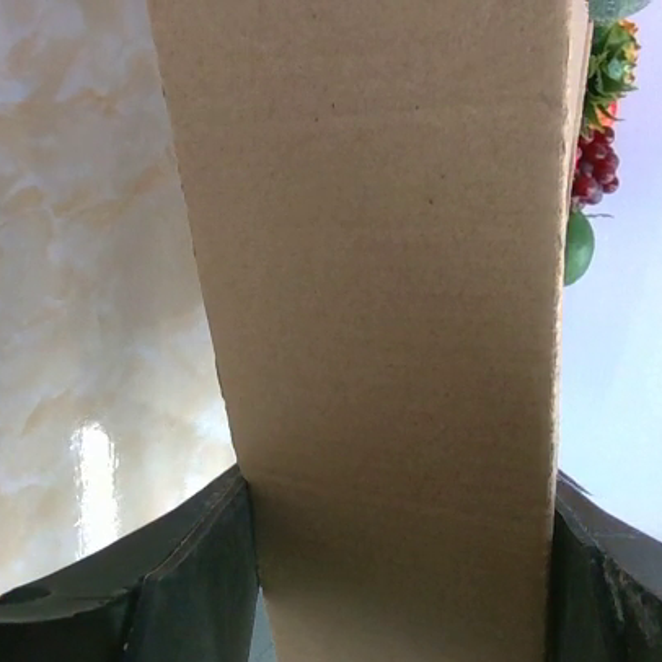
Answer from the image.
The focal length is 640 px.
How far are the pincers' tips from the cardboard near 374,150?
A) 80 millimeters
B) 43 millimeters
A)
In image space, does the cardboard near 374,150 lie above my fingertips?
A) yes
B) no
A)
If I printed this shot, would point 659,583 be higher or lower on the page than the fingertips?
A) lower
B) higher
A)
